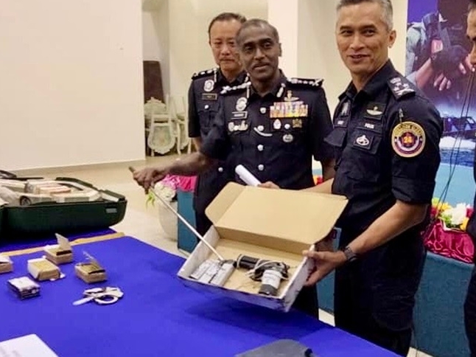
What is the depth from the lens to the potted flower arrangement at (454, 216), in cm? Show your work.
Edges: (431, 207), (471, 213)
Actual span across the line of sight ≈ 18.8 cm
Span in pixels = √((471 − 431)² + (213 − 207)²) = 40 px
Focal length ≈ 580 px
Distance = focal length × actual span / span in pixels = 580 × 18.8 / 40 = 272.6 cm
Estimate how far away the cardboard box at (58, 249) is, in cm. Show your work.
Edges: (58, 233), (58, 265)
Actual span across the line of sight ≈ 9.3 cm
Span in pixels = 265 − 233 = 32 px
Distance = focal length × actual span / span in pixels = 580 × 9.3 / 32 = 168.6 cm
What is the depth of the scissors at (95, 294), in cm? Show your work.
Edges: (72, 304), (124, 294)
Actual span across the line of sight ≈ 13.1 cm
Span in pixels = √((124 − 72)² + (304 − 294)²) = 53 px
Distance = focal length × actual span / span in pixels = 580 × 13.1 / 53 = 143.4 cm
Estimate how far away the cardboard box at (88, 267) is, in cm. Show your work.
Edges: (79, 262), (103, 281)
Actual span across the line of sight ≈ 8.3 cm
Span in pixels = √((103 − 79)² + (281 − 262)²) = 31 px
Distance = focal length × actual span / span in pixels = 580 × 8.3 / 31 = 155.3 cm
